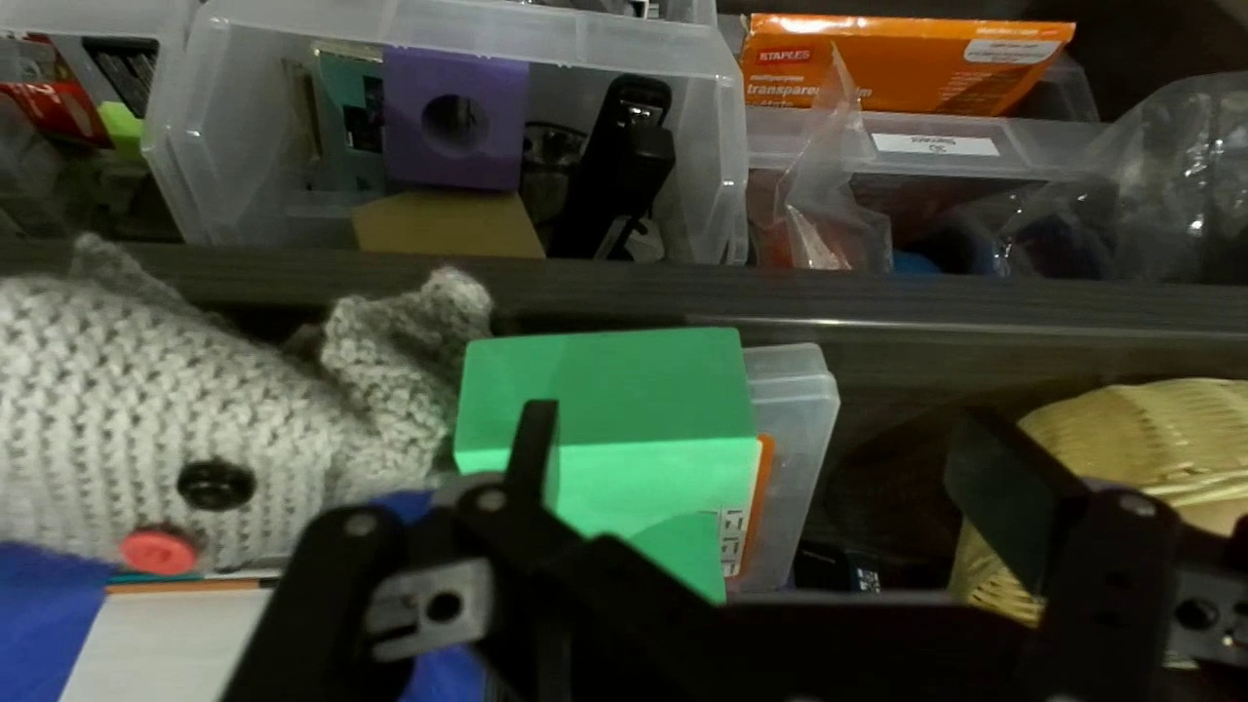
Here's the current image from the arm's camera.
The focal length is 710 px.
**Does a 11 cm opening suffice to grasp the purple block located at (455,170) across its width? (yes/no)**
yes

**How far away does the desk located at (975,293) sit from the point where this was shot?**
24.8 cm

